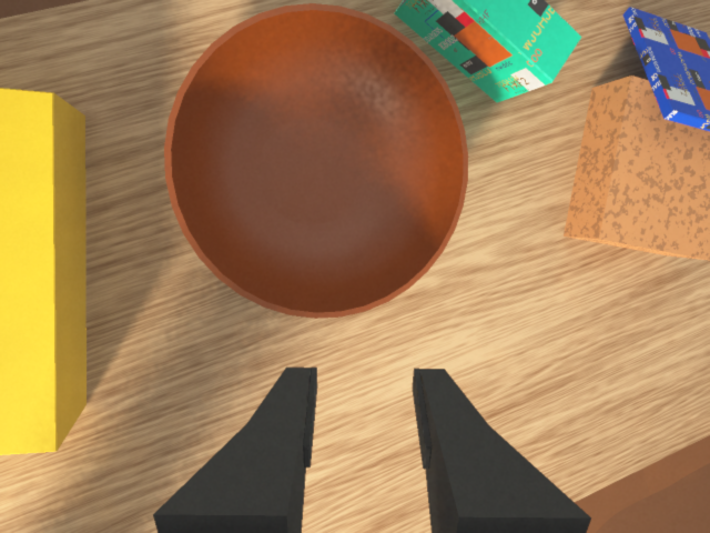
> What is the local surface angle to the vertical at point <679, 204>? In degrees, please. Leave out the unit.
90
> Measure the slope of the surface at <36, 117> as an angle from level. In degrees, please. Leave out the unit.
0
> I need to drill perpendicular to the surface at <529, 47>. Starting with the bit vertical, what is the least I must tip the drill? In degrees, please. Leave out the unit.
0
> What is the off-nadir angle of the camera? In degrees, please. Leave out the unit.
16
